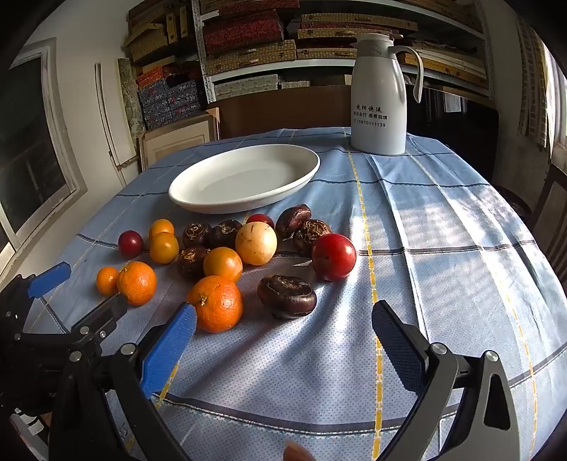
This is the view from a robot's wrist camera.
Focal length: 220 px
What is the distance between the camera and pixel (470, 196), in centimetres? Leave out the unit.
26
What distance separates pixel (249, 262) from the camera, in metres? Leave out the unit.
0.21
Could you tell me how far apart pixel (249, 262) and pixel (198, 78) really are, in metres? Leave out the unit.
1.47
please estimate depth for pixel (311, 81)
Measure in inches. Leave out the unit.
40
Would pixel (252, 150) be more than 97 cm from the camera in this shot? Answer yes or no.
No.
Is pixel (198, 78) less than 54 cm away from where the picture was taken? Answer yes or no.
No.
